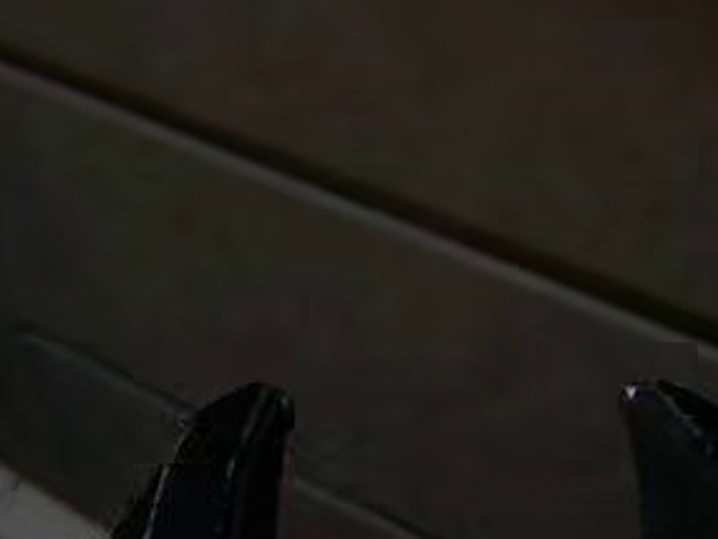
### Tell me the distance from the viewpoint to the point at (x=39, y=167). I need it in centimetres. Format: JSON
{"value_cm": 59.1}

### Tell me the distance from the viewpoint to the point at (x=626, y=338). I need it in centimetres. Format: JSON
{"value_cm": 40.7}

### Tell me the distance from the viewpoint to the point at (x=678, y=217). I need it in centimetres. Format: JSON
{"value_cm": 36.2}

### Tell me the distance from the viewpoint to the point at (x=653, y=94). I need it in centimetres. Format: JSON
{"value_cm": 34.2}

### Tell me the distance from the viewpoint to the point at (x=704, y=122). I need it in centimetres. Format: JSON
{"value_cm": 33.6}

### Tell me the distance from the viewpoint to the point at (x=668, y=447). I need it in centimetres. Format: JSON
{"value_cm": 9.8}

